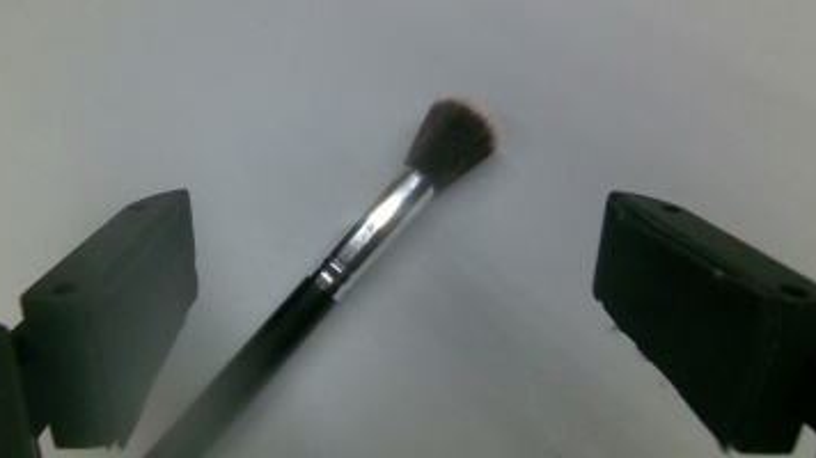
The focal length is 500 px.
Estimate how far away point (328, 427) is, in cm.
13.8
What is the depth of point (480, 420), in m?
0.14
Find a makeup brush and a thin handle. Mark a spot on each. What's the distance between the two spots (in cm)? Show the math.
Makeup brush: at (452, 143), depth: about 15.4 cm
Thin handle: at (271, 346), depth: about 13.9 cm
Difference across the image: about 7.9 cm
Depth difference = 15.4 - 13.9 = 1.5 cm
Total distance = sqrt(difference across the image^2 + depth difference^2) = sqrt(7.9^2 + 1.5^2) = 8.0 cm
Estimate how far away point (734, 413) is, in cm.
6.8
